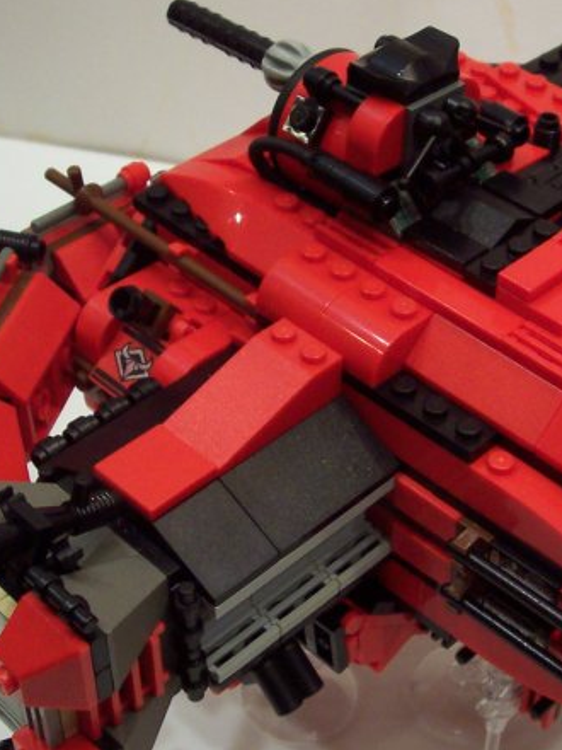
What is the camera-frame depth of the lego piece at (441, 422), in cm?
27.5
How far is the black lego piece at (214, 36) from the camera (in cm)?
34.4
